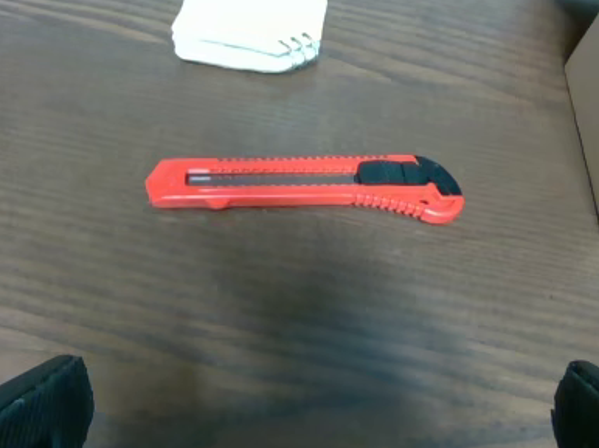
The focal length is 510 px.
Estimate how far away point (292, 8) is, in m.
0.288
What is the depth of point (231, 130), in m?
0.258
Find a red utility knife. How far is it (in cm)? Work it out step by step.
Location: (404, 185)
Edges: (153, 173), (460, 191)
Apparent span = sqrt((460 - 153)**2 + (191 - 173)**2) = 308 px
Actual span ~ 14.3 cm
Depth = focal length * actual span / apparent span = 510 * 14.3 / 308 = 23.7 cm
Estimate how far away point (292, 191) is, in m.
0.231
